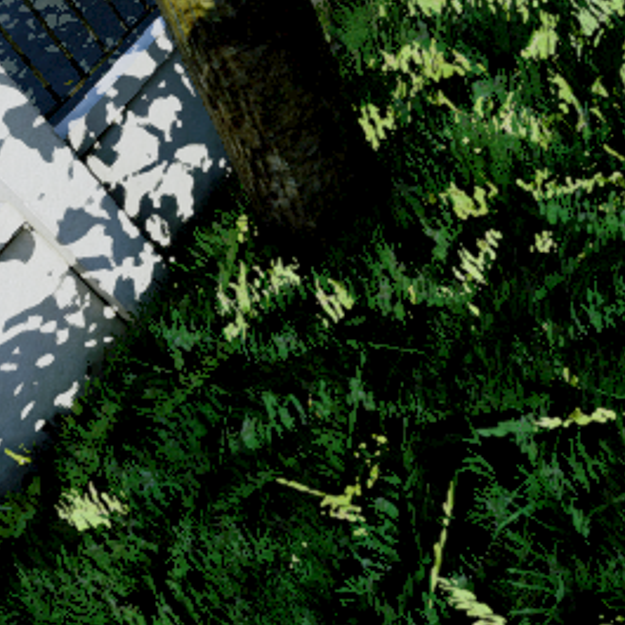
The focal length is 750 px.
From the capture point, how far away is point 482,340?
322 centimetres

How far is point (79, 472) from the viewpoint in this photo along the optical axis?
3700 mm

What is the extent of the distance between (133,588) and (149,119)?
236 cm

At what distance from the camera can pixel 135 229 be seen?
166 inches

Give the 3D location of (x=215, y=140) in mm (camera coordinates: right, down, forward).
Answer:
(-609, -1107, 4771)

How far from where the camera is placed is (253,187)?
371 centimetres

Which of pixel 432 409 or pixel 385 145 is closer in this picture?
pixel 432 409

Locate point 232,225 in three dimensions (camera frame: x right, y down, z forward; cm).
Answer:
(-45, -52, 438)

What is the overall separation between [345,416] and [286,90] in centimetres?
150

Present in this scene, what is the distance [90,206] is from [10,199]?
395 millimetres

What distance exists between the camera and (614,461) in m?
2.74

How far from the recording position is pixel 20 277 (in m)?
3.87

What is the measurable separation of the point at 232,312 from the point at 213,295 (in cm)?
31

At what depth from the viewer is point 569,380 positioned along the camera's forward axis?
290 cm

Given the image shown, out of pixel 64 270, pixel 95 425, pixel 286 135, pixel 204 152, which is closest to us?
pixel 286 135

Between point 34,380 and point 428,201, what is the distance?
6.99ft

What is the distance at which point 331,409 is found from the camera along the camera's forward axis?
3263 mm

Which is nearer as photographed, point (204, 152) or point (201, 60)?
point (201, 60)

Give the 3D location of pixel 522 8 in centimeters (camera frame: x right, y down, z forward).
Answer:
(134, -194, 444)

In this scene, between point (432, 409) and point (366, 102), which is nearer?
point (432, 409)

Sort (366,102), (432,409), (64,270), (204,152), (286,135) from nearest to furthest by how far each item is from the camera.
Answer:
(432,409)
(286,135)
(64,270)
(366,102)
(204,152)

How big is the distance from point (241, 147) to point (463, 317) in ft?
4.22

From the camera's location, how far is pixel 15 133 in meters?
3.54
